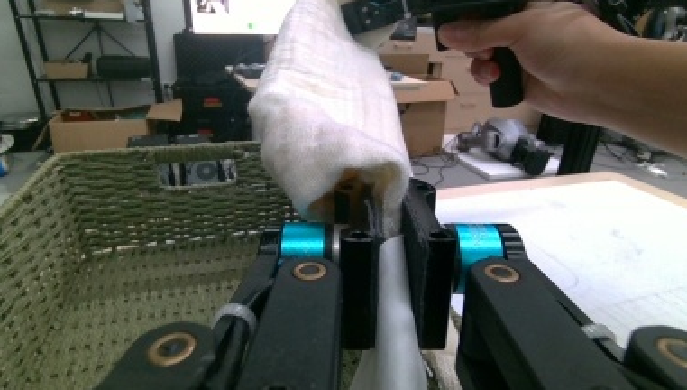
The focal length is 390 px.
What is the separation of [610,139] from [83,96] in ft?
13.973

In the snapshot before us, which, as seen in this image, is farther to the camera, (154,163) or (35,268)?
(154,163)

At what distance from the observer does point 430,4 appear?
26.6 cm

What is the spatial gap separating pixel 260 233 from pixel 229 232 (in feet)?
0.117

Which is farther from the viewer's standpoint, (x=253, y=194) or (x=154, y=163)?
(x=253, y=194)

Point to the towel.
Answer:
[329,102]

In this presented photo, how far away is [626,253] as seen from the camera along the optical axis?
0.482 metres

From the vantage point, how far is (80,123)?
2.234 m

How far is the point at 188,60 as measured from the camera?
2.734 meters

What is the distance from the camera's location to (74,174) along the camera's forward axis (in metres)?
0.381

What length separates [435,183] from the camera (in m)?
2.325

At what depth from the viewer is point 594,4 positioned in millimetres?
254

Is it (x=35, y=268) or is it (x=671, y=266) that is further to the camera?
(x=671, y=266)

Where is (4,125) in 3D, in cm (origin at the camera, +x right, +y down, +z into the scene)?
(-222.9, -45.7, 252.5)

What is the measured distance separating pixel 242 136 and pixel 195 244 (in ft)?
7.962

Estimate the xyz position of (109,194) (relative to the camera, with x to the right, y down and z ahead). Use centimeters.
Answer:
(-24.3, -0.1, 40.0)

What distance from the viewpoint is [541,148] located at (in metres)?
2.425

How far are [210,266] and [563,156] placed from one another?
1523mm
